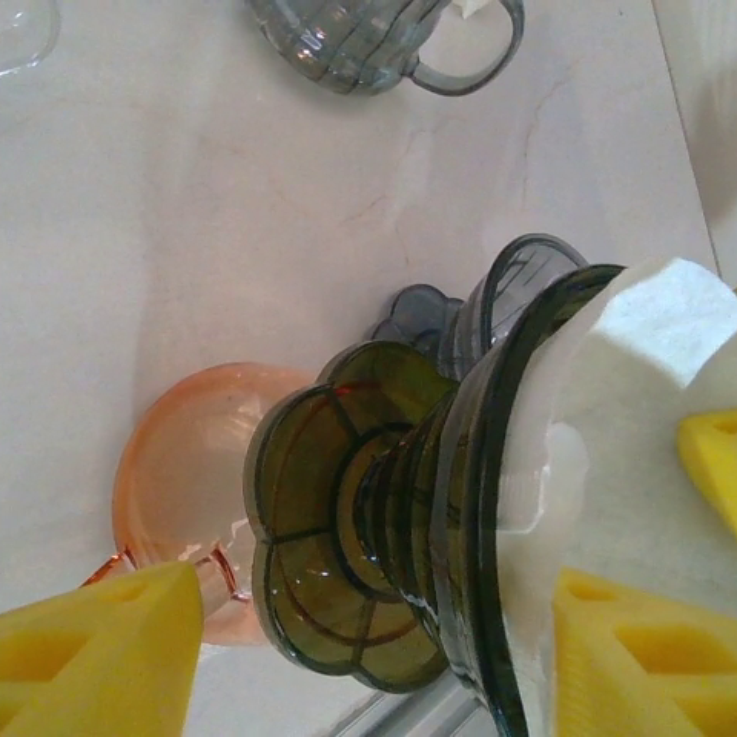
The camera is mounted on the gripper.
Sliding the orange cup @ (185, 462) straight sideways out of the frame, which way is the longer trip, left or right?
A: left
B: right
B

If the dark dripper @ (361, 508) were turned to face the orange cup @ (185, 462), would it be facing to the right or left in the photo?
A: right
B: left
B

